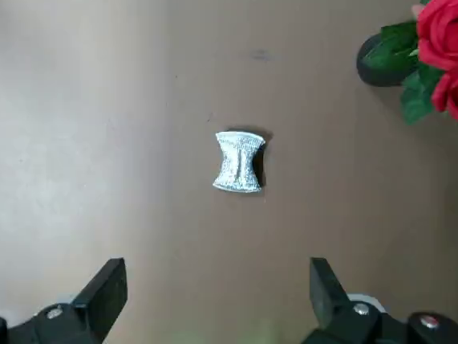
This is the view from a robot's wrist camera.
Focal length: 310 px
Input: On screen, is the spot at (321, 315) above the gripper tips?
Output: no
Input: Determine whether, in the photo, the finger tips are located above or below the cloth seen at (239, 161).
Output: below
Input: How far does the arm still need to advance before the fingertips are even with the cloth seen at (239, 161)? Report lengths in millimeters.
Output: 432
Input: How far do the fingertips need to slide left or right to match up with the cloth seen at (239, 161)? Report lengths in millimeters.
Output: right 10
